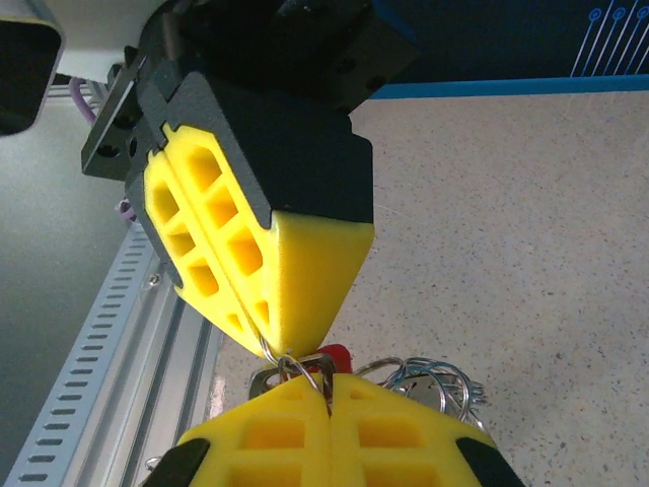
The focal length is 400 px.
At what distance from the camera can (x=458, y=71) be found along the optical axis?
27.03 inches

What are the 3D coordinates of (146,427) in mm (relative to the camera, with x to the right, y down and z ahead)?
(-133, 134, 292)

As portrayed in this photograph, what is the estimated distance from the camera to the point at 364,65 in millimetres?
119

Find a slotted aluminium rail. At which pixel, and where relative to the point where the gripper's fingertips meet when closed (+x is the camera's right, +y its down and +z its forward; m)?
[112, 355], offset (-0.183, 0.057, 0.242)

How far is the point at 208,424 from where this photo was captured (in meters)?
0.07

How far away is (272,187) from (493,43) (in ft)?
2.34

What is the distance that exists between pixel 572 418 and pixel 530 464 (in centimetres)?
5.0

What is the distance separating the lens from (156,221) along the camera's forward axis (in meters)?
0.11

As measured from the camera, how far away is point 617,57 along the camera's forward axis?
667 mm

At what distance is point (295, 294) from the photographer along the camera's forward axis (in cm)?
9.5

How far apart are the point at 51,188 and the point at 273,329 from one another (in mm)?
542

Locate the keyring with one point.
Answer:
[267,379]

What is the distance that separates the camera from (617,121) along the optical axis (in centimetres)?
56.6

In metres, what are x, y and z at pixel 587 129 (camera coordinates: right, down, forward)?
(0.369, -0.167, 0.554)

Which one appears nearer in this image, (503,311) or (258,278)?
(258,278)

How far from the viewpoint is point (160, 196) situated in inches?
4.37

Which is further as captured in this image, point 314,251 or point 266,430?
point 314,251

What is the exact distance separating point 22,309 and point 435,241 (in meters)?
0.41

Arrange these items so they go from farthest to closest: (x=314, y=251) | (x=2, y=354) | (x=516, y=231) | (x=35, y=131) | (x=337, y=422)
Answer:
1. (x=35, y=131)
2. (x=516, y=231)
3. (x=2, y=354)
4. (x=314, y=251)
5. (x=337, y=422)
